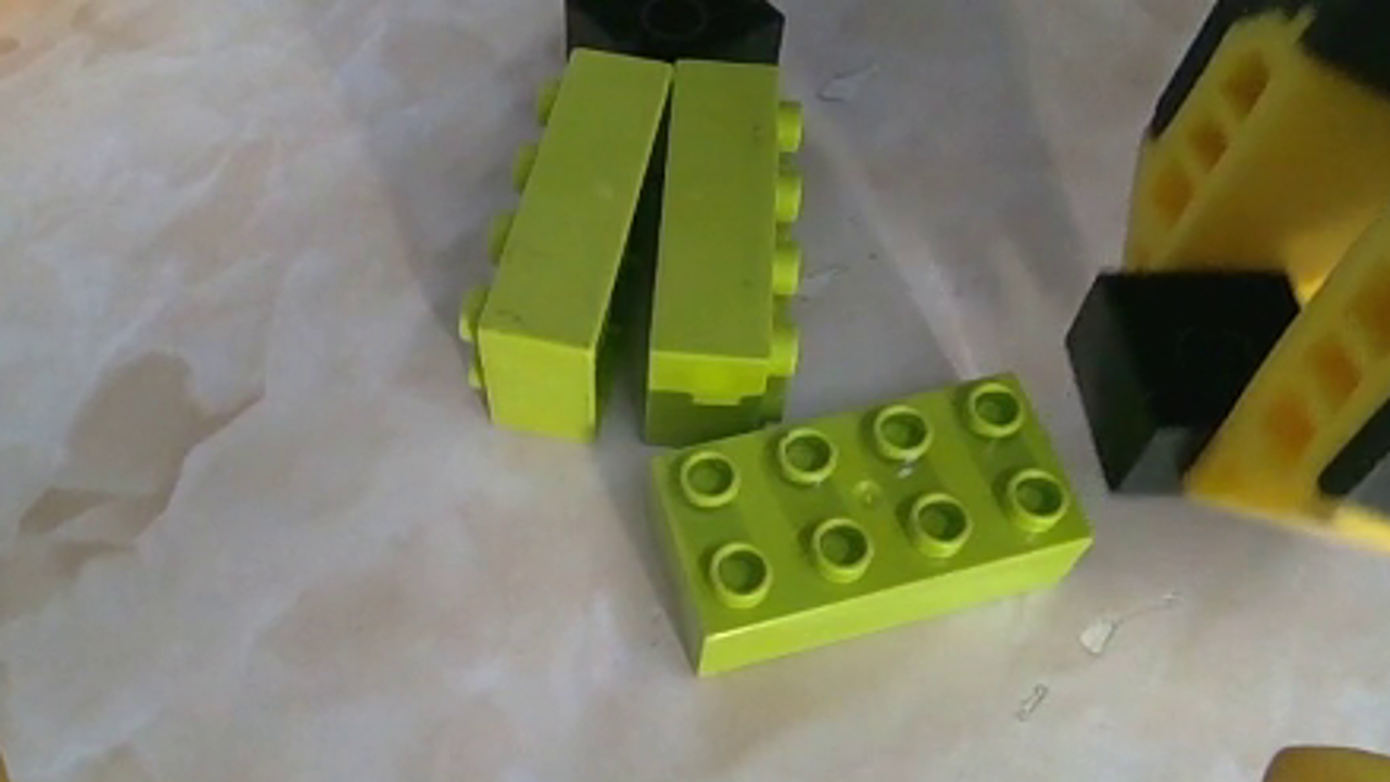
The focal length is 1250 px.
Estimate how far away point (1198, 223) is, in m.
0.189
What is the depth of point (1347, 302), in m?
0.155
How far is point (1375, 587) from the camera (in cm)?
20.6
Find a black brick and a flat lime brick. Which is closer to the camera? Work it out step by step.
Black brick: at (672, 4), depth ≈ 24.8 cm
Flat lime brick: at (878, 514), depth ≈ 19.3 cm
Compare the depths: 19.3 < 24.8
Closer: flat lime brick
